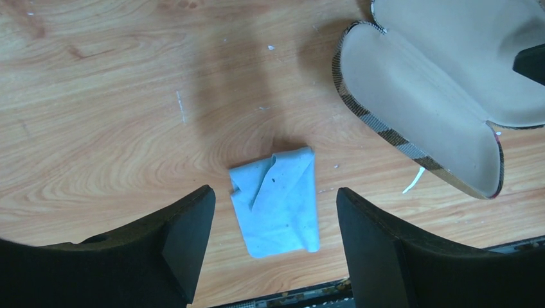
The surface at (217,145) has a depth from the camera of 201 mm.
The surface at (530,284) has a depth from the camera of 40 mm.
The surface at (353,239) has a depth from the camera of 118 mm.
